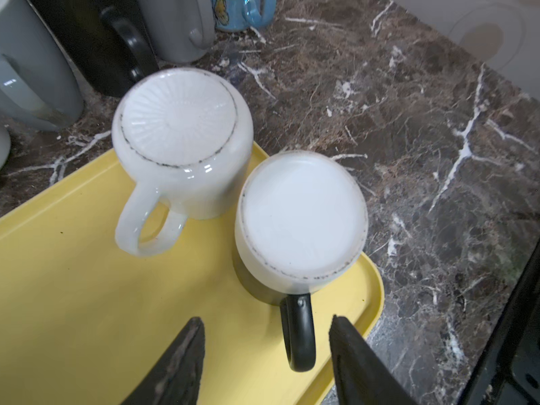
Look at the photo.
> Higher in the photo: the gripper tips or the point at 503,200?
the point at 503,200
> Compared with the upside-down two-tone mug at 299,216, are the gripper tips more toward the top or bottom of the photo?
bottom
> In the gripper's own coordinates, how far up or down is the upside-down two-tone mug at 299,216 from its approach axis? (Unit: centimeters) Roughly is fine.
up 3 cm
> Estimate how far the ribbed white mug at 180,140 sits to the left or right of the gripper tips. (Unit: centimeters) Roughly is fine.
left 5 cm
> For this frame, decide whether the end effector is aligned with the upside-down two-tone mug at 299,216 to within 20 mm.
nope
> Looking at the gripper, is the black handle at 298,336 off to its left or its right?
right
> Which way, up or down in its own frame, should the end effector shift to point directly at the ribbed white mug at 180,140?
up
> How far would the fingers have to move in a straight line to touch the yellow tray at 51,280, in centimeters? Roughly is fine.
approximately 20 cm
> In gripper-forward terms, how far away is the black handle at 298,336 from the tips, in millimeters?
approximately 25 mm
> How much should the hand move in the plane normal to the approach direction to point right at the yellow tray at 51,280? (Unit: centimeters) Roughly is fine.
left 18 cm; down 5 cm
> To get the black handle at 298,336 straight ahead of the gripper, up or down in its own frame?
down
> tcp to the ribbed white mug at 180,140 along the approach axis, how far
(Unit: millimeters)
approximately 83 mm
